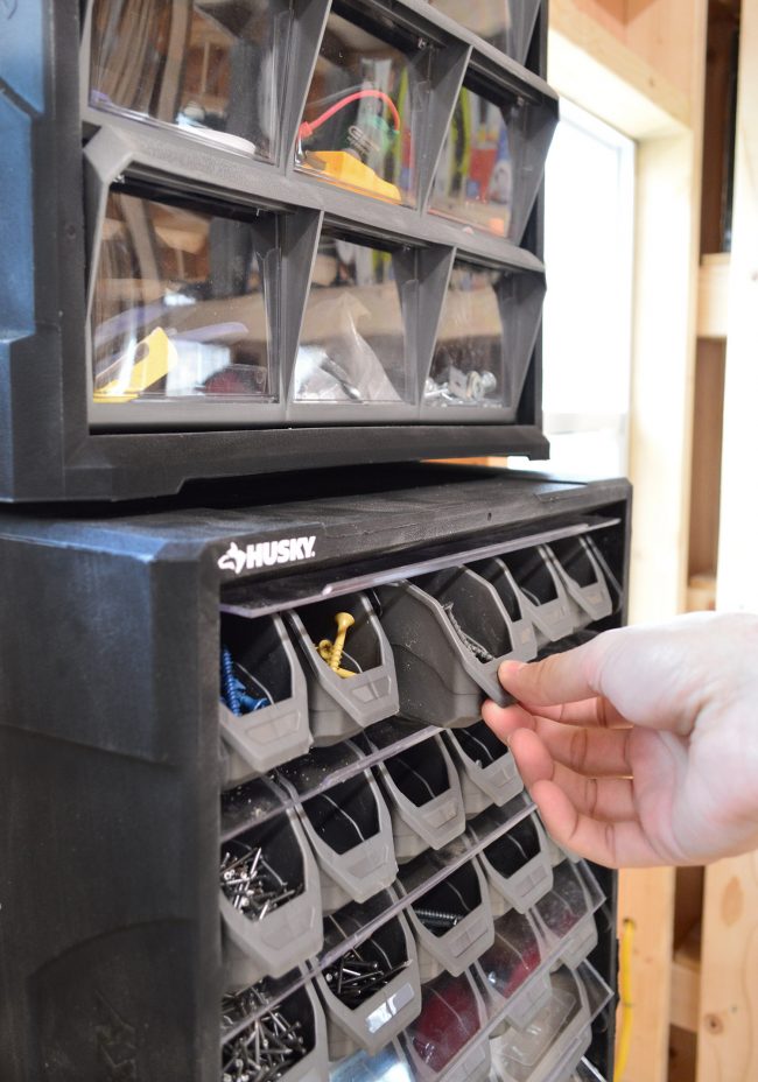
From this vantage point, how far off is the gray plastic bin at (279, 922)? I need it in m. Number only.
0.510
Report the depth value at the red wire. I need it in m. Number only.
0.623
